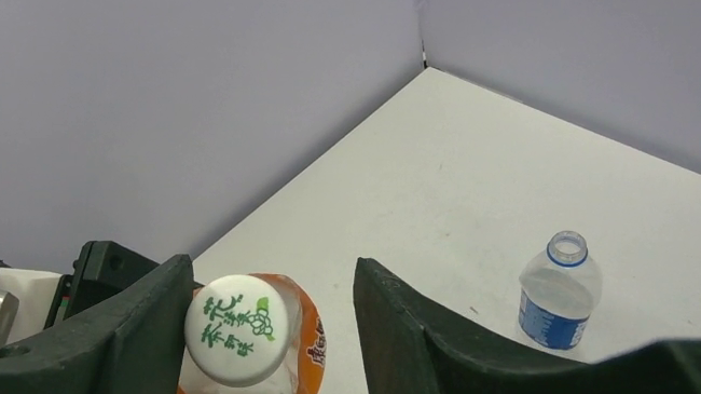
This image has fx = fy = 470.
[request] If I put my fingers on the right side of the blue label near (555, 330), from the camera's view, are they between the blue label near (555, 330) and the white cap near (235, 330)?
[reply] no
[request] Does reaching the blue label near (555, 330) with the camera take a longer move than reaching the white cap near (235, 330)?
[reply] yes
[request] If they were exactly equal in size, which would fill more of the frame: the white cap near (235, 330) or the short blue-labelled bottle near (562, 274)?
[reply] the white cap
[request] If the blue label near (555, 330) is tapped gently on its left side as the camera sees it, so it shifts a bit, are the white cap near (235, 330) and the blue label near (555, 330) further apart or closer together afterwards?
[reply] further apart
